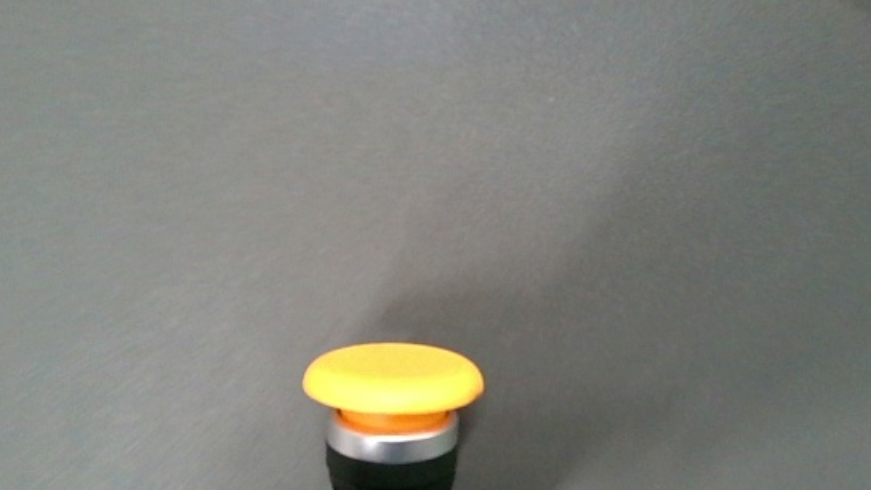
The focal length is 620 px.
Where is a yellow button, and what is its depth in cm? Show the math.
Position in the image: (375, 381)
Endpoints: (303, 386), (482, 386)
Apparent size = 482 - 303 = 179 px
Real size ≈ 3.8 cm
Depth = focal length × real size / apparent size = 620 × 3.8 / 179 = 13.2 cm
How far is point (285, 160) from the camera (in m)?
0.16
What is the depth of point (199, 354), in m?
0.17
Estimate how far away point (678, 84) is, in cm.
15.9
